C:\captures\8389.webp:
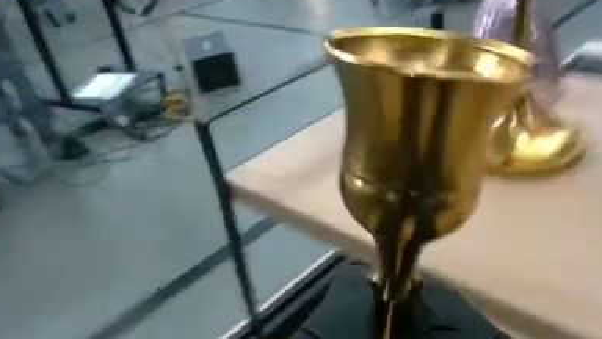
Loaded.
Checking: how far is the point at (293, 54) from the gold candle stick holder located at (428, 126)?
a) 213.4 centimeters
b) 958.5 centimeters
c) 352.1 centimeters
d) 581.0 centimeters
c
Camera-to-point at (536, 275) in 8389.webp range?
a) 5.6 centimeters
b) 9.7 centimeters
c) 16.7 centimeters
c
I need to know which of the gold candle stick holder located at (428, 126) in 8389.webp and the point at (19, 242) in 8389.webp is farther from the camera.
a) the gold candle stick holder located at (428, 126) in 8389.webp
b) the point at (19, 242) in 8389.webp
b
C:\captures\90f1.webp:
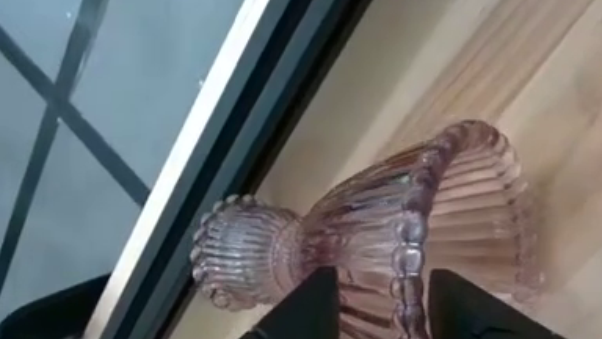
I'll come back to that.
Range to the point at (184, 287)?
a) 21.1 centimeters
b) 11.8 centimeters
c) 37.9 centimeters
a
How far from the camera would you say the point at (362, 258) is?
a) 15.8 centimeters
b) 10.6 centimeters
b
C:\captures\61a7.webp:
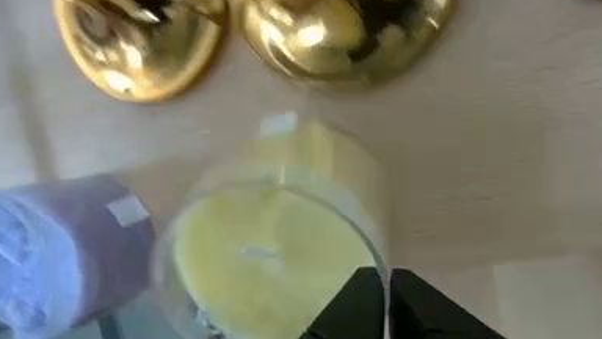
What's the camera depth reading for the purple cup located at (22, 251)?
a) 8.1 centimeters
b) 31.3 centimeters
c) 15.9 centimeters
c
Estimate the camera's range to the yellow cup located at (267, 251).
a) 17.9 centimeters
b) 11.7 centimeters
b
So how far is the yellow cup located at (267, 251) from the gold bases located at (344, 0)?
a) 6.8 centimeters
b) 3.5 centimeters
a
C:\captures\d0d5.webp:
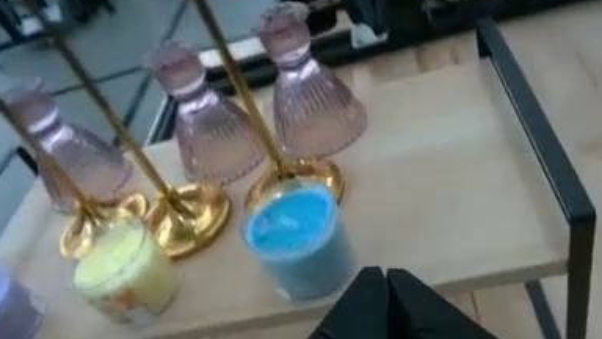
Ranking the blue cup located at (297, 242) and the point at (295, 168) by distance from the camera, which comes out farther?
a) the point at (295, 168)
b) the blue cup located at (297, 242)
a
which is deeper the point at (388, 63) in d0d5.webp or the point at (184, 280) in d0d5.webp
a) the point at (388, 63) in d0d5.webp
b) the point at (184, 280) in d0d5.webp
a
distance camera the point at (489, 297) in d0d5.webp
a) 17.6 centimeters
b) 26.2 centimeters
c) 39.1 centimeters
c
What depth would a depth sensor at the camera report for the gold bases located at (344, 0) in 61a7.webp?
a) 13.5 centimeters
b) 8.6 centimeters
a
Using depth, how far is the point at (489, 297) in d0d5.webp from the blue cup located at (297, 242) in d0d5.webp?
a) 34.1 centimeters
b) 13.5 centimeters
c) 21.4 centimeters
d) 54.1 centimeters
c
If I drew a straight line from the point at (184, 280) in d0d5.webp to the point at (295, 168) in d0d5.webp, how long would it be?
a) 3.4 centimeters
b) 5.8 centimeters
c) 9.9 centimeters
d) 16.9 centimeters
c
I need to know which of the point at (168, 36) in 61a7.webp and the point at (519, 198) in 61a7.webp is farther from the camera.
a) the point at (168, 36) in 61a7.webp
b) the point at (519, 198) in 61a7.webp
a
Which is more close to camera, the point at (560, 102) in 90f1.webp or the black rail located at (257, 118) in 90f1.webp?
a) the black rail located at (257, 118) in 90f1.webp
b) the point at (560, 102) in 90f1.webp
b
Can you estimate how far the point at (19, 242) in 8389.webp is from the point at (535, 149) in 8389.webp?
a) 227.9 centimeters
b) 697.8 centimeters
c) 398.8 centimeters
a
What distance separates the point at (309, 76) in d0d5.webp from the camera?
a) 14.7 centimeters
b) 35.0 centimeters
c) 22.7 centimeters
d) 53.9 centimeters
b
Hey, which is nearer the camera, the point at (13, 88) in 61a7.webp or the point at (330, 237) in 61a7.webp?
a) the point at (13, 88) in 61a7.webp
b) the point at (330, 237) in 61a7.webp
b
